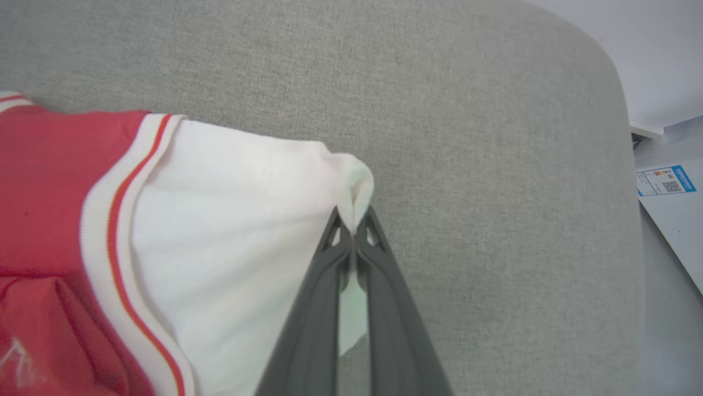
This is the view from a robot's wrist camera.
Which of point (273, 278) or point (462, 185) is the shorter distance from the camera?
point (273, 278)
Which of point (450, 254) and point (470, 40) is at the greater distance from the camera?
point (470, 40)
What distance separates point (475, 193) from the camera?
17.5 centimetres
How far would I have to move to get from point (409, 165) to point (273, 278) in a straight line?
10.3 centimetres
Estimate depth: point (448, 295).
15.9 centimetres
